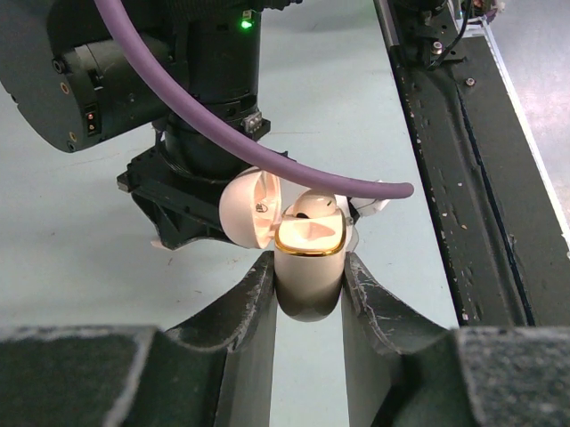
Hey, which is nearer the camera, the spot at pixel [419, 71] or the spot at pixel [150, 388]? Should be the spot at pixel [150, 388].
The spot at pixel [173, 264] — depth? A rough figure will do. It's 342 mm away.
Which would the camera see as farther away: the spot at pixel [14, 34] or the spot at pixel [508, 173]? Looks like the spot at pixel [508, 173].
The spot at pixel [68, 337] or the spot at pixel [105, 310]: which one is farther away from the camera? The spot at pixel [105, 310], I'd say.
